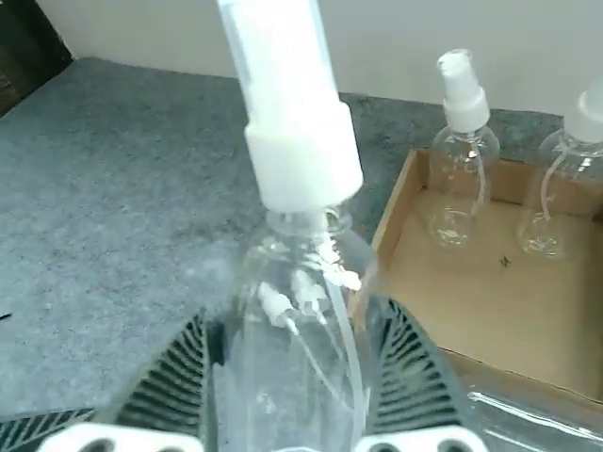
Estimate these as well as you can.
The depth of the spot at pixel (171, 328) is 321 mm.
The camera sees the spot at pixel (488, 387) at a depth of 230 mm.
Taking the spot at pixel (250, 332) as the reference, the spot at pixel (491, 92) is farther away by 285 mm.
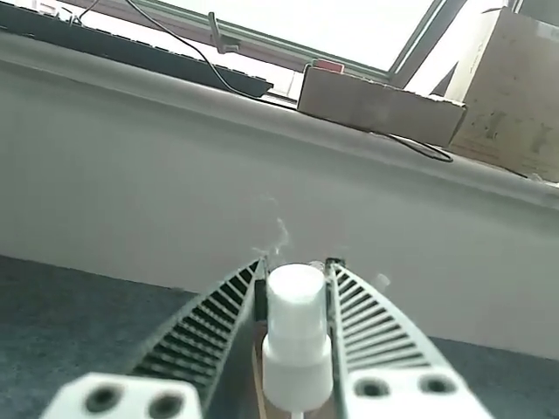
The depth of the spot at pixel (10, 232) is 491 mm.
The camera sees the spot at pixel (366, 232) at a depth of 524 mm.
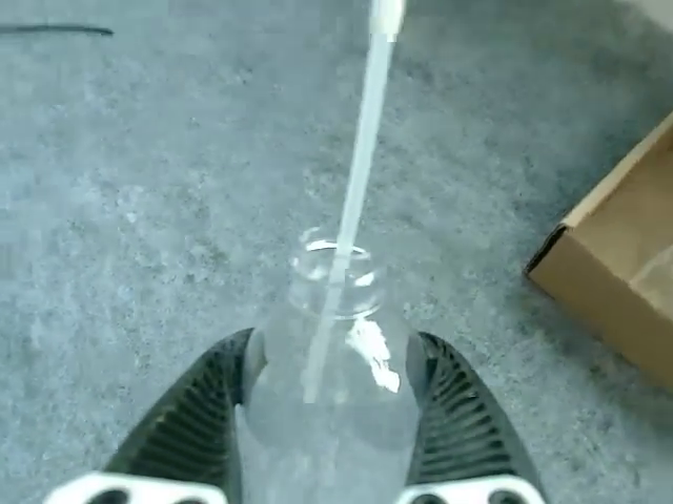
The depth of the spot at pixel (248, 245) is 234 mm.
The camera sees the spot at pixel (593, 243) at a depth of 250 mm.
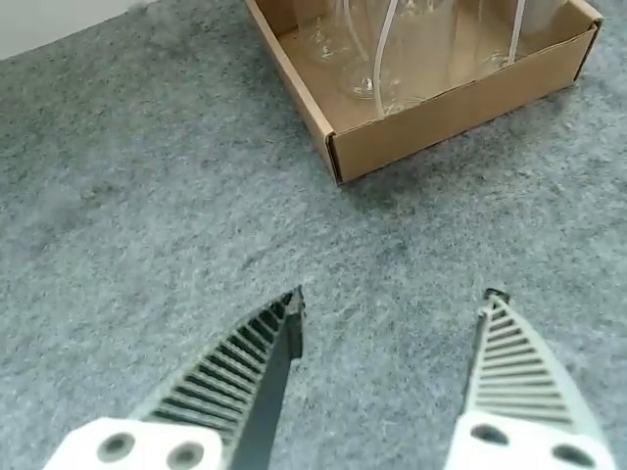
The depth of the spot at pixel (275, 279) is 230 mm.
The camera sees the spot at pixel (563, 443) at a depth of 70 mm.
